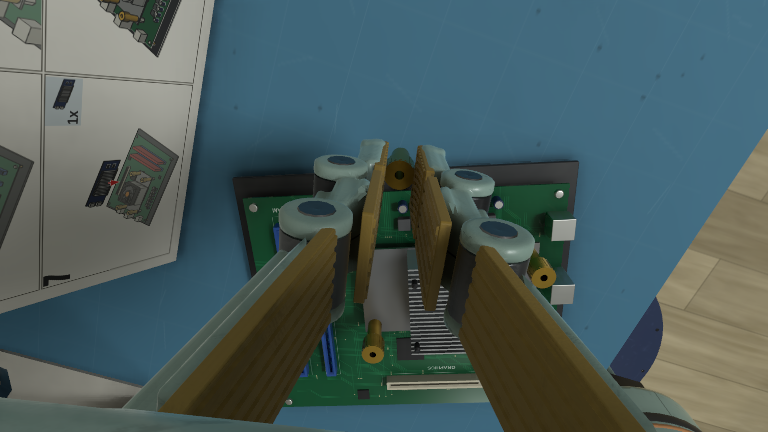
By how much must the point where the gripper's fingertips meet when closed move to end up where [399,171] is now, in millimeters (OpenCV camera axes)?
(1, -11, 30)

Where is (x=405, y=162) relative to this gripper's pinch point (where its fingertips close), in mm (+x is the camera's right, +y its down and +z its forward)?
(3, -14, 14)

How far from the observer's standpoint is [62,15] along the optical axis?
219 mm

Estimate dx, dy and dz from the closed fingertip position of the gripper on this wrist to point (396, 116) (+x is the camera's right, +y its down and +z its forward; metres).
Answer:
(0.002, -0.059, 0.113)

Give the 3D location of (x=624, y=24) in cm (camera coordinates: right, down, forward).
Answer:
(15.6, -12.4, 28.6)

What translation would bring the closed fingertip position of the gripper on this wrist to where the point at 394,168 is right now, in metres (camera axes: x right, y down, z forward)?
(-0.002, -0.011, 0.016)

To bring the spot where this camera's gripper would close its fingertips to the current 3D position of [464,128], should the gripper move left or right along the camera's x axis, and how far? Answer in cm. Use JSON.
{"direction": "right", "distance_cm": 5.0}

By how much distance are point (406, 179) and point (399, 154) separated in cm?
1.5

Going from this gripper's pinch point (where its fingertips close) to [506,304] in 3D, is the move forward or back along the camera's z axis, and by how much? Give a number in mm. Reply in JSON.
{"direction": "back", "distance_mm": 98}

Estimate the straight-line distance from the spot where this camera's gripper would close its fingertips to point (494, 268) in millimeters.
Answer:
96

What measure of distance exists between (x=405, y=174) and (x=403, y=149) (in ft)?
0.102

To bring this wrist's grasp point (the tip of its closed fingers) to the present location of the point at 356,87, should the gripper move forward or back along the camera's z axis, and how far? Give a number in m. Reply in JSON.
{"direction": "forward", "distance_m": 0.106}

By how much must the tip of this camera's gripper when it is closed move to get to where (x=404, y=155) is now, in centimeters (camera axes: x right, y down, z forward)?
(0.3, -1.9, 2.4)

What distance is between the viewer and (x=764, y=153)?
111.3cm

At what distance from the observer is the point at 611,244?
0.346 m

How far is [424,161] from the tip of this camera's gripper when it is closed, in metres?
0.019

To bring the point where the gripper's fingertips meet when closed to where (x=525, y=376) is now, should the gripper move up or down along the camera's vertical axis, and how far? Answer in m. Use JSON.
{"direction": "down", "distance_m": 0.045}

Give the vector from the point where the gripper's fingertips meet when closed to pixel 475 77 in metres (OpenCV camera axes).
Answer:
(0.055, -0.083, 0.101)

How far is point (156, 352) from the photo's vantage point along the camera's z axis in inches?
15.68
